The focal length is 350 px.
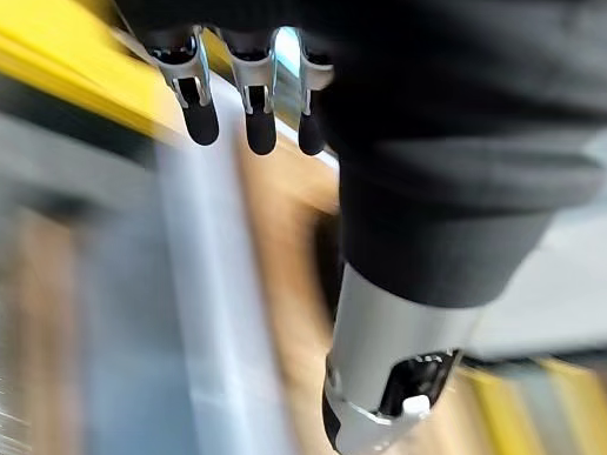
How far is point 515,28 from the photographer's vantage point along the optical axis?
4.4 cm

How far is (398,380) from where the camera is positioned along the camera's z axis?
93mm

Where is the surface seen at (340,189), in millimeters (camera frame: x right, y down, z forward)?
(8, -8, 75)

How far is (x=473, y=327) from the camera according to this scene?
7.7cm

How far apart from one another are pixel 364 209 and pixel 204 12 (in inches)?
1.78

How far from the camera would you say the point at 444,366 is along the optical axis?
86 mm

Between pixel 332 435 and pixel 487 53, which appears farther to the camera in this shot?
pixel 332 435

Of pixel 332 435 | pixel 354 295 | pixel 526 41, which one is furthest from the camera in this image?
pixel 332 435

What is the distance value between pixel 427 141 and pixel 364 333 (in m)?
0.050

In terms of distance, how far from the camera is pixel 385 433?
110 millimetres

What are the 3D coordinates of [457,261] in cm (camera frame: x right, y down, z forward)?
(2.8, 0.6, 6.4)

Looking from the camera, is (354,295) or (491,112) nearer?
(491,112)

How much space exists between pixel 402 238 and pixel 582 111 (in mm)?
32

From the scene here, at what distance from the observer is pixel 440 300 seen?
0.069 metres

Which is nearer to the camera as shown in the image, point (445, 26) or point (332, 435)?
point (445, 26)

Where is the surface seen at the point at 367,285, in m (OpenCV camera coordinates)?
(0.014, 0.013, 0.077)

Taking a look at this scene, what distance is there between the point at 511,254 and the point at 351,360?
0.051 m

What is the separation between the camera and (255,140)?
0.594 ft

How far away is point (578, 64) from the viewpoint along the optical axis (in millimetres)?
45

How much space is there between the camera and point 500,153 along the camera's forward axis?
5.4 cm

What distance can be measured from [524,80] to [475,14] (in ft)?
0.035

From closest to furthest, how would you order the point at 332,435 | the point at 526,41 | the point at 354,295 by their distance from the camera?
the point at 526,41
the point at 354,295
the point at 332,435
